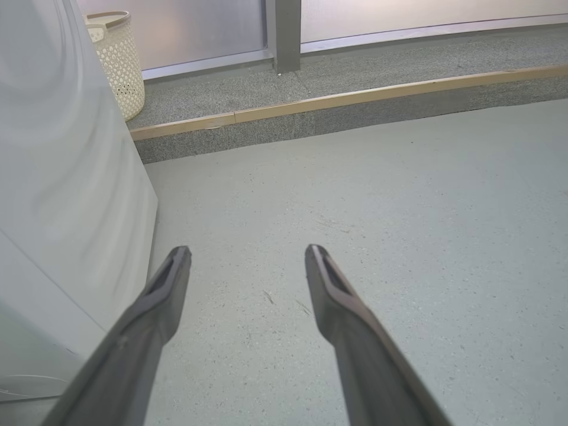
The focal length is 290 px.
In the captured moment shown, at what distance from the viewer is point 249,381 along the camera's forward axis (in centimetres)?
46.3

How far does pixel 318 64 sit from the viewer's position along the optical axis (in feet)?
3.594

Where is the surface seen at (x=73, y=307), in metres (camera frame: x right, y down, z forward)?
(-0.263, 0.119, 0.332)

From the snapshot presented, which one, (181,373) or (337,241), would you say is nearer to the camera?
(181,373)

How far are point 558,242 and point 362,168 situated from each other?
44.6cm

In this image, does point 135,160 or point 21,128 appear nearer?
point 21,128

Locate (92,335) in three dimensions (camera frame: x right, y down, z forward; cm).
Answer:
(-26.0, 16.7, 36.3)

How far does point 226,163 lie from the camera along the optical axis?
0.898 m

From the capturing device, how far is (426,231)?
0.686 meters

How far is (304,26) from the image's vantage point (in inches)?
41.28

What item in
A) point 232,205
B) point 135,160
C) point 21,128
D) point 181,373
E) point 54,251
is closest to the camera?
point 21,128

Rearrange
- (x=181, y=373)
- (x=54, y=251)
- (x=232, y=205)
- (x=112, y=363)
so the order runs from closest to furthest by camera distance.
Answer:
(x=112, y=363)
(x=54, y=251)
(x=181, y=373)
(x=232, y=205)

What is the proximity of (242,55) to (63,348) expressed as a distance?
105.4 centimetres

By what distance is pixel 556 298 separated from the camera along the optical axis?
0.567 m

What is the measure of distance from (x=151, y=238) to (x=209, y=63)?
27.70 inches

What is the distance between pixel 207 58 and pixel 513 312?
1123 millimetres

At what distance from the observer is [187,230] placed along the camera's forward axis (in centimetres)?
70.2

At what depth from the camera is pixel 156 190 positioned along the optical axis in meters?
0.816

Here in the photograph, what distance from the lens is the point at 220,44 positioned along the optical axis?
1.018 m

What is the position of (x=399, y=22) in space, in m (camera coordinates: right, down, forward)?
(0.425, -0.711, 1.122)

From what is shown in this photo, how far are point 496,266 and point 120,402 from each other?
0.722 meters

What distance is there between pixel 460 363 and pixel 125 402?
56.7 centimetres

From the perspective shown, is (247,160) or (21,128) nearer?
(21,128)
